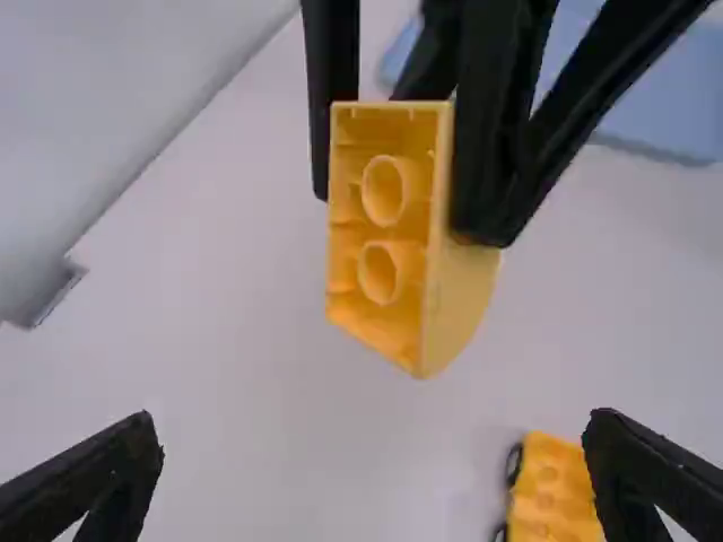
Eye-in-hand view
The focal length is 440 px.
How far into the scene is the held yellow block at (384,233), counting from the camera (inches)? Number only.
3.3
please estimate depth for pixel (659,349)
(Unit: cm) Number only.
33.5
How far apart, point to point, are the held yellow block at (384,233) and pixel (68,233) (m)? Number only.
0.440
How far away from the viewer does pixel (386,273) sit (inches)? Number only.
3.3
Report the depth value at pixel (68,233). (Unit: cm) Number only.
41.3
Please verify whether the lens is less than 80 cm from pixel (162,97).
yes
